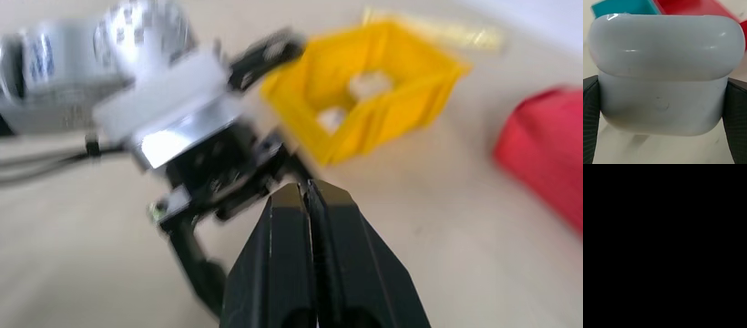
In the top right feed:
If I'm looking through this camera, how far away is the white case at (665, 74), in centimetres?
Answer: Maybe 8 cm.
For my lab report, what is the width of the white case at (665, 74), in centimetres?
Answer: Roughly 5 cm.
